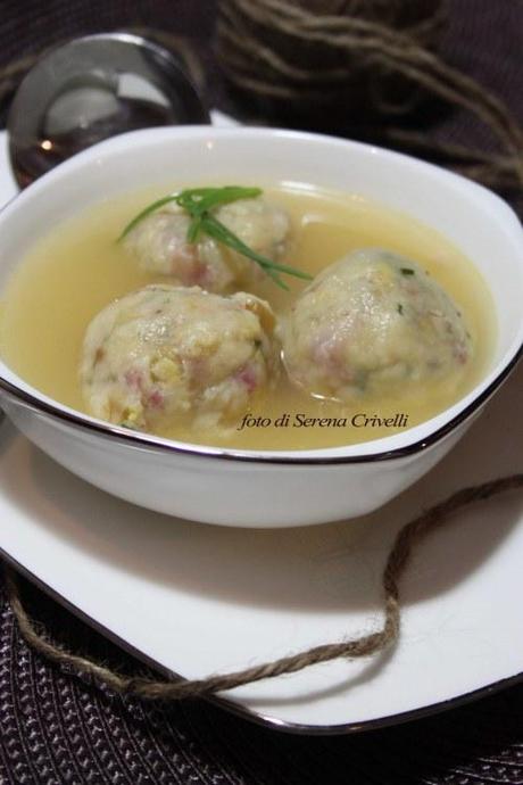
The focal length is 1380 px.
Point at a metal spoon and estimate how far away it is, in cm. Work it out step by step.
Location: (96, 99)
Edge pixels: (9, 131), (180, 67)
Size in the image = sqrt((180 - 9)^2 + (131 - 67)^2) = 183 px
Physical size: about 6.6 cm
Depth = focal length * physical size / size in the image = 1380 * 6.6 / 183 = 49.8 cm
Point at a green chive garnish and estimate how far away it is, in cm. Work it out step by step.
Location: (216, 226)
Edge pixels: (164, 197), (309, 277)
Size in the image = sqrt((309 - 164)^2 + (277 - 197)^2) = 166 px
Physical size: about 5.0 cm
Depth = focal length * physical size / size in the image = 1380 * 5.0 / 166 = 41.6 cm
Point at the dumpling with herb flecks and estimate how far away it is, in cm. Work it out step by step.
Location: (177, 357)
Edge pixels: (80, 373), (275, 341)
Size in the image = sqrt((275 - 80)^2 + (373 - 341)^2) = 198 px
Physical size: about 5.2 cm
Depth = focal length * physical size / size in the image = 1380 * 5.2 / 198 = 36.2 cm
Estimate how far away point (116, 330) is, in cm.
36.6
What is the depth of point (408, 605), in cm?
35.0
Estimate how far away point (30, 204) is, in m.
0.41
